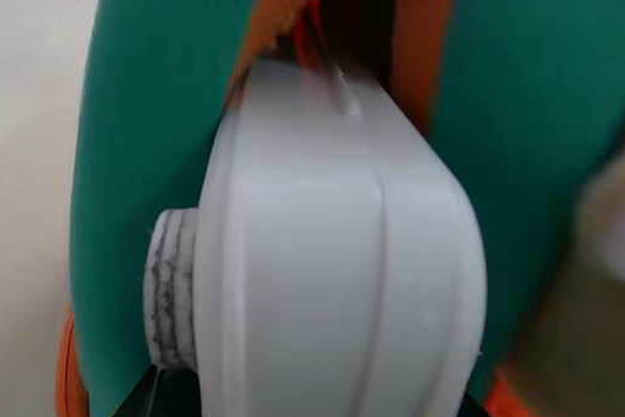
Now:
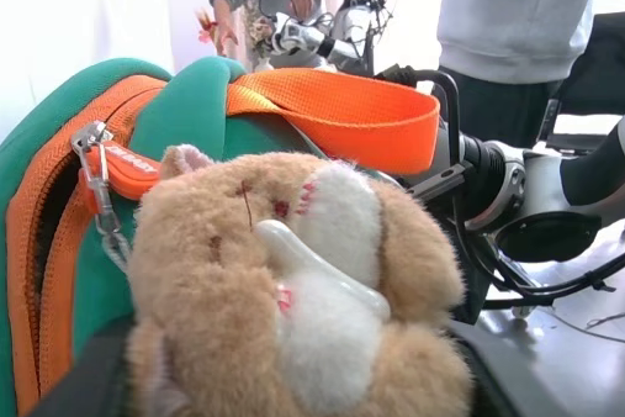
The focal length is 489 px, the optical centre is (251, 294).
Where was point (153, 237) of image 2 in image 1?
moved
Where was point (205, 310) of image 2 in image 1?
moved
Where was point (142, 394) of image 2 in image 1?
moved
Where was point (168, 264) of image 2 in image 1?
moved
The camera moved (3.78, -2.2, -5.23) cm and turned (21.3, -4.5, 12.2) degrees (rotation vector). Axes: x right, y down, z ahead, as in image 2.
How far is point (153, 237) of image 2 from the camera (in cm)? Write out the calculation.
In image 1: it moved, so can't triangulate
Depth ~ 8.0 cm
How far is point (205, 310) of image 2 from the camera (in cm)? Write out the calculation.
In image 1: it moved, so can't triangulate
Depth ~ 7.4 cm
